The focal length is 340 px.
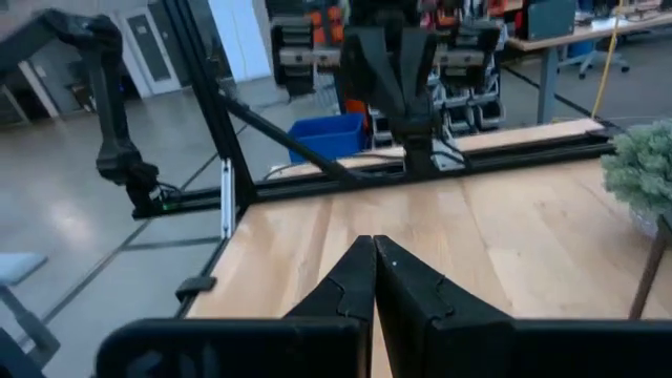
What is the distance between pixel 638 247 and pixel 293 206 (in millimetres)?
532

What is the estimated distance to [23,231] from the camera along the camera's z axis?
297.4 cm

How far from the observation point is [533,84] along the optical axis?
10.017ft

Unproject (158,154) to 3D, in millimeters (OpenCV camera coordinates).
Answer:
(-2062, -402, 3861)

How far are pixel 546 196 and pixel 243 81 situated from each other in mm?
5151

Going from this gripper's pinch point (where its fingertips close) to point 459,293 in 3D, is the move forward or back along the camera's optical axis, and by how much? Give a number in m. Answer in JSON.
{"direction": "back", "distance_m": 0.043}

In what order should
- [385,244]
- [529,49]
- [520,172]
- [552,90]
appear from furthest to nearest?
[552,90] > [529,49] > [520,172] > [385,244]

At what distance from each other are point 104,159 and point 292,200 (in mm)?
394

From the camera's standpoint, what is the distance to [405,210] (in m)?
0.583

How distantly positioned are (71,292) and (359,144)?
202.4 cm

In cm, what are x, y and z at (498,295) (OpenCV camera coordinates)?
(18.8, 12.4, 39.4)

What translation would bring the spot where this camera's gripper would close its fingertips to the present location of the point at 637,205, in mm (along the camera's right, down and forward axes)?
(326, -1, 266)

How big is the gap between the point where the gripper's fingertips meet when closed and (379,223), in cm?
46.5

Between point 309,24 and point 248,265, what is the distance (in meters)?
0.392

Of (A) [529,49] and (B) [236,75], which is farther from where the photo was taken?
(B) [236,75]

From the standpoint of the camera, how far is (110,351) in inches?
1.35

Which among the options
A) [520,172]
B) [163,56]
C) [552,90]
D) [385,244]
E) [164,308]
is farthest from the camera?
[163,56]

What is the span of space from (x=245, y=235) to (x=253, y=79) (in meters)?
4.909

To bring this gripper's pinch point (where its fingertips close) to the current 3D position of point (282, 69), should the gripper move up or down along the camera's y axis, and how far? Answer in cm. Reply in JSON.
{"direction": "up", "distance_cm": 12.2}

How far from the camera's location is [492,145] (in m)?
0.710

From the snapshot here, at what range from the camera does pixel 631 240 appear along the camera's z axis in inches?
16.67

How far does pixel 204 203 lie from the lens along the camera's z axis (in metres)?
0.741

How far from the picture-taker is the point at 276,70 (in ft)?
0.939

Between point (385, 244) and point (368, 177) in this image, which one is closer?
point (385, 244)

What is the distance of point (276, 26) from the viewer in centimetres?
26.5

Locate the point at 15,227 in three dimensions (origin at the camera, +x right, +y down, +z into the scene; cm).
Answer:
(-296.7, 34.4, 308.0)
